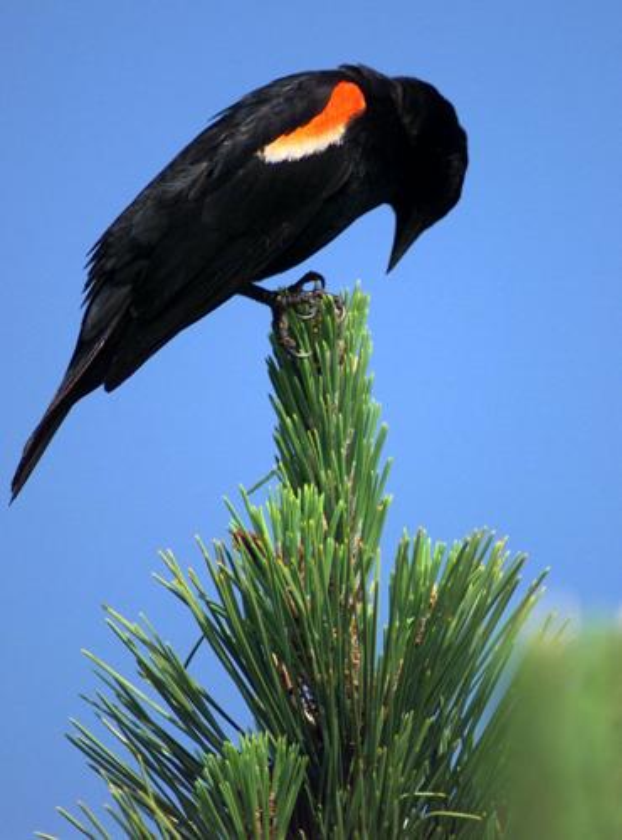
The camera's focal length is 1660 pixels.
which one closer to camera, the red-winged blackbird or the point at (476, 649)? The point at (476, 649)
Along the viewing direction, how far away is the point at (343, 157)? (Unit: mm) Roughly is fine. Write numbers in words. Five hundred seventy-one millimetres
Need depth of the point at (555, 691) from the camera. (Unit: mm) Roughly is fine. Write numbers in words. Two hundred forty millimetres
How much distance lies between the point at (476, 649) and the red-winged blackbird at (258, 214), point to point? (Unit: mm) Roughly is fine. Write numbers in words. Two hundred fifty-eight millimetres
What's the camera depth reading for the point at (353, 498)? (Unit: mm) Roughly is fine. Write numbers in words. Three hundred fifty-seven millimetres
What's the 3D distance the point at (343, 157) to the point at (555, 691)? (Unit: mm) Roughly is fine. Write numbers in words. Three hundred fifty-seven millimetres
